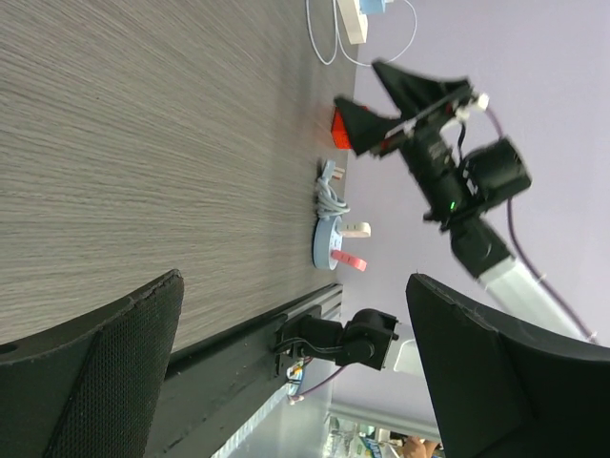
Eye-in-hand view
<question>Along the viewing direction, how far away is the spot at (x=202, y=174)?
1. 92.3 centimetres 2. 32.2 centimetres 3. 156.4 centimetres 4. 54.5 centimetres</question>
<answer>2. 32.2 centimetres</answer>
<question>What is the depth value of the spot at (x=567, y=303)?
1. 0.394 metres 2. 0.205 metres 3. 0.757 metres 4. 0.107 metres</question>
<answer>3. 0.757 metres</answer>
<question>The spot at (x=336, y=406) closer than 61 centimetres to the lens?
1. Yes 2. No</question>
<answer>2. No</answer>
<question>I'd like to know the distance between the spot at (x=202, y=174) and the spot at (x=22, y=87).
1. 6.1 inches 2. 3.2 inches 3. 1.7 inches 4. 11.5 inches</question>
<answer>1. 6.1 inches</answer>
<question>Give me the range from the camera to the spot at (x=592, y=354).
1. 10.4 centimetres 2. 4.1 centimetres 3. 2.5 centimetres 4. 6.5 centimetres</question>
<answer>4. 6.5 centimetres</answer>
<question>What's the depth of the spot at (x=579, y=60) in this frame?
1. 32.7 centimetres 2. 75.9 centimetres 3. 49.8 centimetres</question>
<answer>2. 75.9 centimetres</answer>
